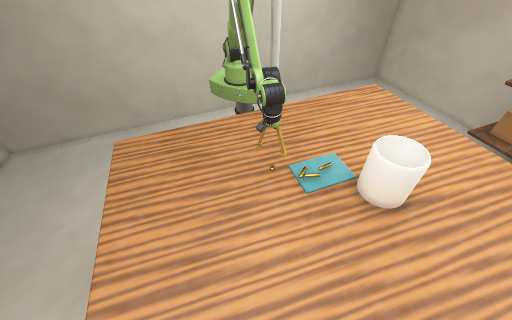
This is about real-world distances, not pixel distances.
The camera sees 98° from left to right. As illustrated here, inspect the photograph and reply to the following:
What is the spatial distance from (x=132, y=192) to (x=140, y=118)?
6.168ft

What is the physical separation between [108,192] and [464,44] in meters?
3.225

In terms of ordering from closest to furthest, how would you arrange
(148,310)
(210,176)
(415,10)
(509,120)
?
(148,310), (210,176), (509,120), (415,10)

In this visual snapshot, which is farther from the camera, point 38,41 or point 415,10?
point 415,10

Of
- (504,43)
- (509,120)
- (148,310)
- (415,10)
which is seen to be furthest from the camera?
(415,10)

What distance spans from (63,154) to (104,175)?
65.4cm

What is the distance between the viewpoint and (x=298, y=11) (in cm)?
237.4

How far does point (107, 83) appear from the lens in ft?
7.241

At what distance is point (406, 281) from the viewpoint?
2.180 ft

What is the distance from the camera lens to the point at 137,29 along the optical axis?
6.600 feet

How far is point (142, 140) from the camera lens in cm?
120.2

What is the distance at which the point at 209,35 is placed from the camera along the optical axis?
223.7 centimetres

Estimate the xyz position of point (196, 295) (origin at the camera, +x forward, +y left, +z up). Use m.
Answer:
(0.658, 0.174, -0.396)

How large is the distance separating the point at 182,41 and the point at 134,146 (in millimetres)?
1493

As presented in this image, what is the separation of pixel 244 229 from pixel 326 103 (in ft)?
3.203

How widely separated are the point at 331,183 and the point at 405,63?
9.206ft

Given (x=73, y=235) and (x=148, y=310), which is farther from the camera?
(x=73, y=235)

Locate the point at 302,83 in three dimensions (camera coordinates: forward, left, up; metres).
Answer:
(2.975, -0.614, 1.011)

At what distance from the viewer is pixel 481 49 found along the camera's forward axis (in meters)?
2.106

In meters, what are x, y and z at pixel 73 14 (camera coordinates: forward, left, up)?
(1.809, 1.467, 1.169)

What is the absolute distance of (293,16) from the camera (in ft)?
7.840

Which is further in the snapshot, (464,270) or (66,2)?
(66,2)

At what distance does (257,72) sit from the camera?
79.7cm
